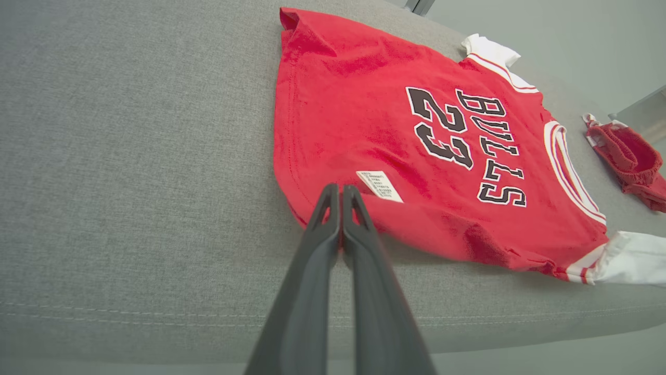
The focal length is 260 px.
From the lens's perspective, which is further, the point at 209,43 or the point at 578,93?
the point at 578,93

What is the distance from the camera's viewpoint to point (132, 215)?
167 millimetres

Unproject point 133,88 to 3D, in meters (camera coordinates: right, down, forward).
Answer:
(-0.157, -0.072, 0.196)

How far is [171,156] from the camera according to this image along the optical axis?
0.186m

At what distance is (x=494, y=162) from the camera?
28.8 cm

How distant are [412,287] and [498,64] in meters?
0.347

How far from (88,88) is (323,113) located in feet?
0.606

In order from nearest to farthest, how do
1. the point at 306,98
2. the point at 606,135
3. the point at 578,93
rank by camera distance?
the point at 306,98, the point at 606,135, the point at 578,93

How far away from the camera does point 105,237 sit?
0.522ft

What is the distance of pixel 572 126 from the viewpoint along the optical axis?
41.8 centimetres

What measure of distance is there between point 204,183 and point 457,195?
22.7 cm

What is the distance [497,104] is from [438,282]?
0.808ft

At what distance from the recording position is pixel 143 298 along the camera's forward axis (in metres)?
0.161

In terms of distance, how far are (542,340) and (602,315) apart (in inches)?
4.40

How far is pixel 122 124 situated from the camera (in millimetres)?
183

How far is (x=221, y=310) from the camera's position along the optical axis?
17.4 cm

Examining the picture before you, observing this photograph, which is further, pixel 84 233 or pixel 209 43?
pixel 209 43

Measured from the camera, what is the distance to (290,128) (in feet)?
0.701

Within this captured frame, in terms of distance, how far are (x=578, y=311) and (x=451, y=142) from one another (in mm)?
243

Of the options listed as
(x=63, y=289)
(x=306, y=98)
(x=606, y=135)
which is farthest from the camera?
(x=606, y=135)

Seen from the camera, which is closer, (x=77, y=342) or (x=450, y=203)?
(x=77, y=342)

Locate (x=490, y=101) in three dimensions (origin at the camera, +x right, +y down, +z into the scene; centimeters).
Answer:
(20.6, -10.1, 32.7)

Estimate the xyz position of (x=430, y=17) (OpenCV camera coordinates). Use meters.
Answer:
(0.299, -0.494, 0.763)
